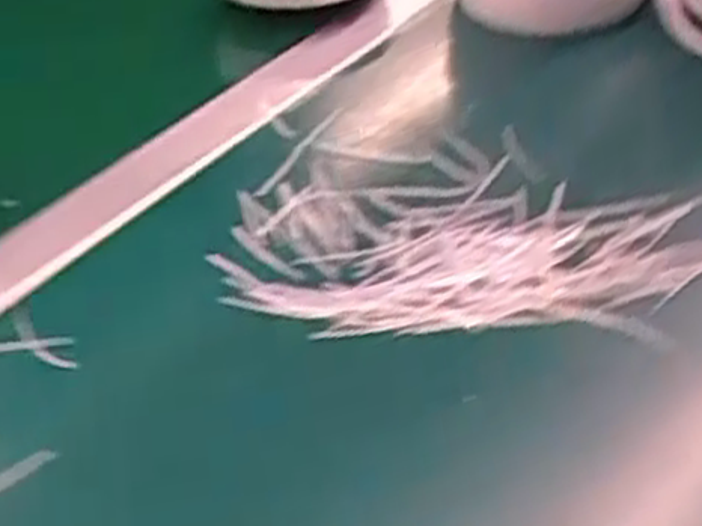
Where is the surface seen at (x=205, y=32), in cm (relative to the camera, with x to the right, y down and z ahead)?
(-9.5, -14.8, 78.0)

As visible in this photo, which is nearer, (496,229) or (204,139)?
(496,229)

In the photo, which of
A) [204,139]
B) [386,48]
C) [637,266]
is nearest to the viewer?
[637,266]

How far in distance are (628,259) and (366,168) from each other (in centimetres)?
14.0

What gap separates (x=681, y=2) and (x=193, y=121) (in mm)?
282

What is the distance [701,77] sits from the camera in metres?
0.71

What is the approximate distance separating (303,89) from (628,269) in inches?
9.65

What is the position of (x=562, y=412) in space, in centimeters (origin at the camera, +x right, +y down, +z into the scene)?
(11.0, 7.8, 62.4)

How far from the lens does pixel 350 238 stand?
545 mm

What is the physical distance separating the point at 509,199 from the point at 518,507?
0.19 meters

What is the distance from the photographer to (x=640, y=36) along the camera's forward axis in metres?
0.73

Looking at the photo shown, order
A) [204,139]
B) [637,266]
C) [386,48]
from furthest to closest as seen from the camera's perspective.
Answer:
[386,48] > [204,139] > [637,266]

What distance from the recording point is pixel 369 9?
770 mm

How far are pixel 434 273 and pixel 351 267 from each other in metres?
0.04

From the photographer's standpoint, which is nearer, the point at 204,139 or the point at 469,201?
the point at 469,201

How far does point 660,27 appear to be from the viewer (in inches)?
28.81

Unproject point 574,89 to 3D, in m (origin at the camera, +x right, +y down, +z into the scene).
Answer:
(0.124, -0.096, 0.692)

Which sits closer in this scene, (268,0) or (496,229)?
(496,229)

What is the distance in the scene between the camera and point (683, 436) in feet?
2.38

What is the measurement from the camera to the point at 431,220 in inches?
21.92

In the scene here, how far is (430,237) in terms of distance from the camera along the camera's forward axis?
545 mm

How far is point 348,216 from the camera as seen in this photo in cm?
55.9

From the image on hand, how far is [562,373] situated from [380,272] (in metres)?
0.13
